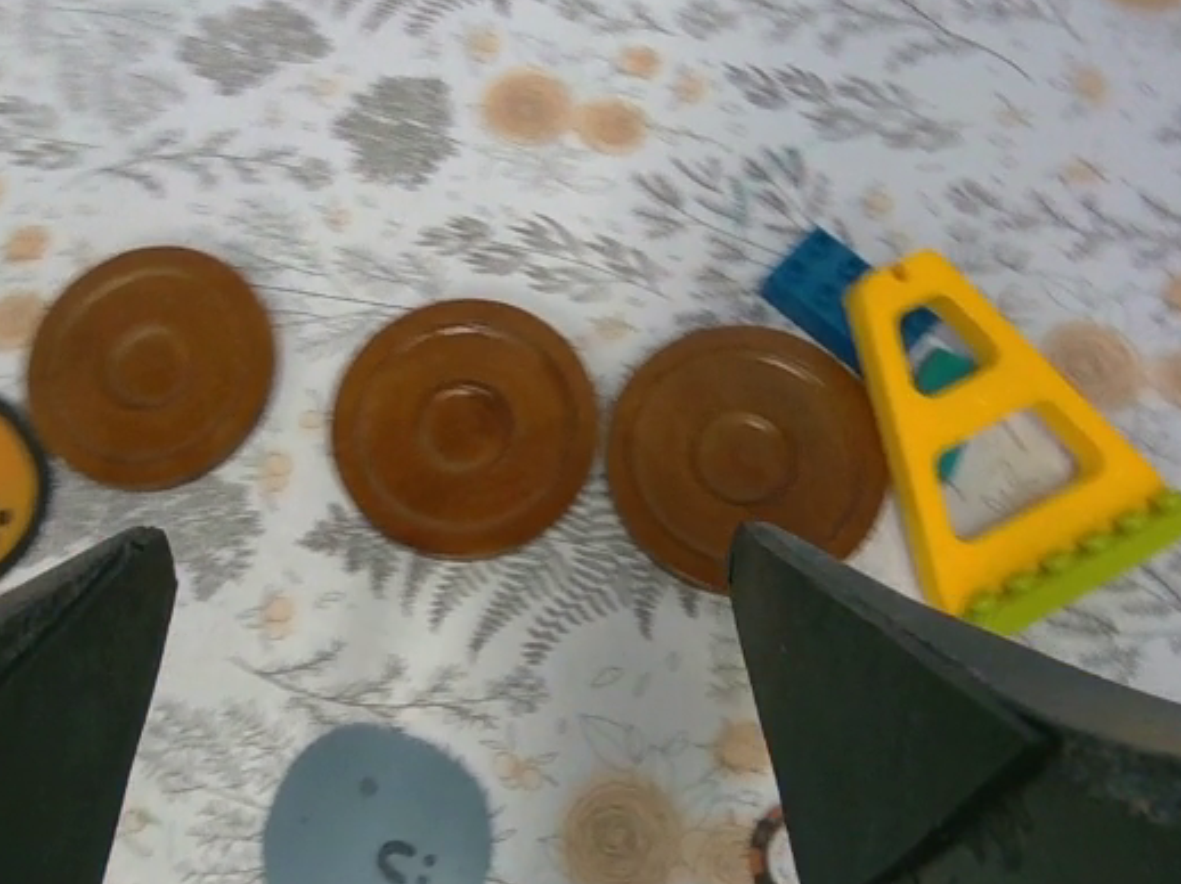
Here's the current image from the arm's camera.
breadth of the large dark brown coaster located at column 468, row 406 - 4 inches
